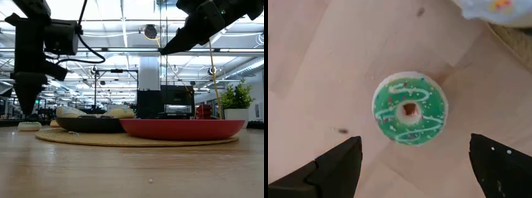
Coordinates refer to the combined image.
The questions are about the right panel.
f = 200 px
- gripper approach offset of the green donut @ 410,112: 3cm
